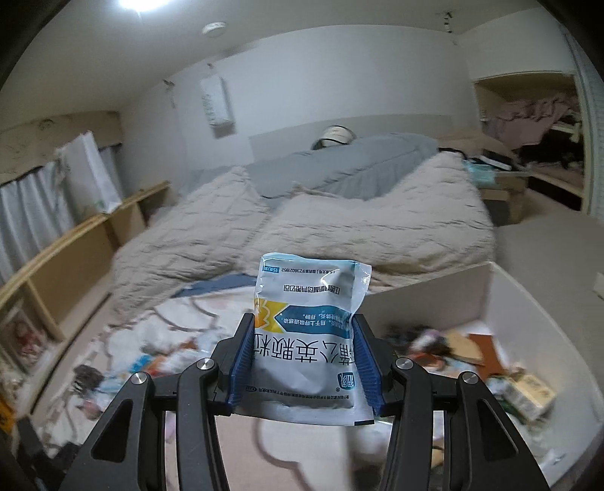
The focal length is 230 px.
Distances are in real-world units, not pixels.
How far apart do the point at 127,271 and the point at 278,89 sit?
1061 mm

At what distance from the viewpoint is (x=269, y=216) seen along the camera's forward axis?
80.4cm

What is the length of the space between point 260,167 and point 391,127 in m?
0.727

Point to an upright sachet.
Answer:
(308,332)

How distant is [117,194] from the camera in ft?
2.398

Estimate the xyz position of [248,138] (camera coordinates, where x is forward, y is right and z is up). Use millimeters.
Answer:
(1079, -294, 635)

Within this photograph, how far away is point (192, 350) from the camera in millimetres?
338

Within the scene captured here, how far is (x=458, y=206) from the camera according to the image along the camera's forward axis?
424mm

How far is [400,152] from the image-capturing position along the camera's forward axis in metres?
0.788

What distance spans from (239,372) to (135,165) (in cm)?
161.8

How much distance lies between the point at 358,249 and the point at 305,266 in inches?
14.85

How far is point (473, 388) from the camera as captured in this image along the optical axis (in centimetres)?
5.6

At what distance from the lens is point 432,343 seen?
269 mm

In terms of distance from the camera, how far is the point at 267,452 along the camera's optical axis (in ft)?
0.726

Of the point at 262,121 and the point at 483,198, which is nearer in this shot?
the point at 483,198

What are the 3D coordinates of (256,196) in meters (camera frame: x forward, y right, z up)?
(0.830, -0.176, 0.236)

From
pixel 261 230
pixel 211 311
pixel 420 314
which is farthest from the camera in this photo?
pixel 261 230
